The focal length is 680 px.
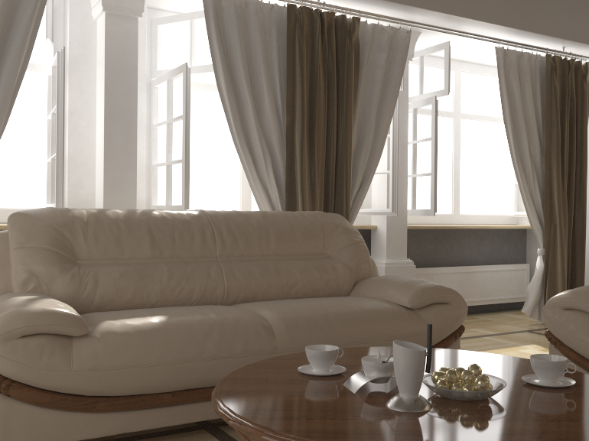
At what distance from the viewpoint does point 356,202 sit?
4.58m

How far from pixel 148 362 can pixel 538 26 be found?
4150 millimetres

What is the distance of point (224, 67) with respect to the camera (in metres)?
4.08

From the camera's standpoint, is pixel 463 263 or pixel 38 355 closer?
pixel 38 355

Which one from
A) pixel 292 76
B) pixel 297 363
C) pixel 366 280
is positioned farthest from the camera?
pixel 292 76

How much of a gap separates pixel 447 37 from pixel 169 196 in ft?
8.44

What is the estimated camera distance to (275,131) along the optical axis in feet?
14.0

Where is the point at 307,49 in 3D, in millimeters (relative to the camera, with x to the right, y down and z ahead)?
(81, -1088, 4305)

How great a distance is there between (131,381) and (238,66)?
2291mm

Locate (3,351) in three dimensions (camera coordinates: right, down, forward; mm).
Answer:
(-940, 423, 2235)

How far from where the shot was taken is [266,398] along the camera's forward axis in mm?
1787

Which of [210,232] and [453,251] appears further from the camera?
[453,251]

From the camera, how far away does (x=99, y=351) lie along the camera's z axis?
2.39 m

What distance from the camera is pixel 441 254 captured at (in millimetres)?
5896

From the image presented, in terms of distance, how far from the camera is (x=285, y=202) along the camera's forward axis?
4.24 m

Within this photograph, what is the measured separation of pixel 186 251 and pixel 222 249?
0.18m

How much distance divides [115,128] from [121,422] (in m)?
2.17

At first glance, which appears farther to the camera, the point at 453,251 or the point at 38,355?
the point at 453,251

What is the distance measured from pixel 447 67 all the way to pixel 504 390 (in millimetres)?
3722

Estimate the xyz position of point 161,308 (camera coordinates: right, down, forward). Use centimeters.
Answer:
(-56, 37, 288)

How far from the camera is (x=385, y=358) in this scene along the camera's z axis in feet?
6.23

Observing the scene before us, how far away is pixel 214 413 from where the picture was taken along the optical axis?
2641mm

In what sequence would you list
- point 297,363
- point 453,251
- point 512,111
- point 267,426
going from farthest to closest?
point 453,251 → point 512,111 → point 297,363 → point 267,426
